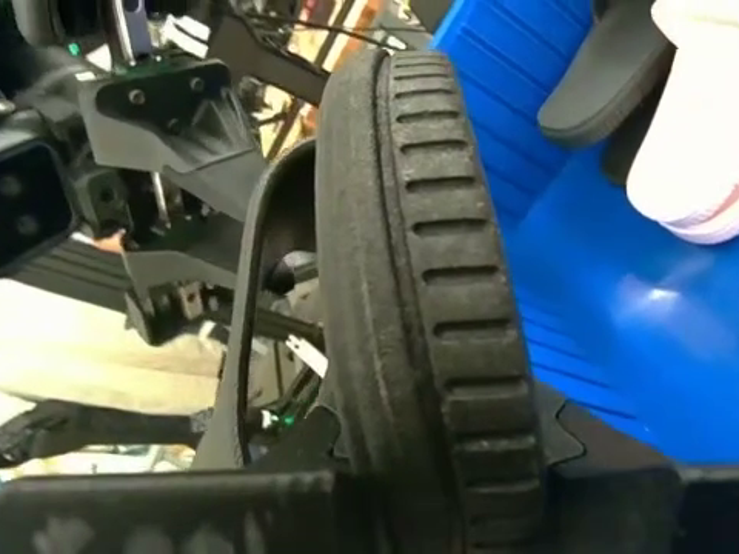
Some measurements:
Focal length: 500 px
Query: Could you check which is nearer to the camera, the spot at pixel (151, 91) or the spot at pixel (410, 73)?
Result: The spot at pixel (410, 73).
Query: Could you figure out which of the spot at pixel (59, 105) and the spot at pixel (635, 530) is farther away?
Result: The spot at pixel (59, 105).
Query: Say the depth of the spot at pixel (465, 54). [cm]
Result: ~43.7 centimeters.
Query: Tell me how far into the scene the spot at pixel (445, 103) sits, measured from the camera. [cm]
Result: ~7.7 centimeters.
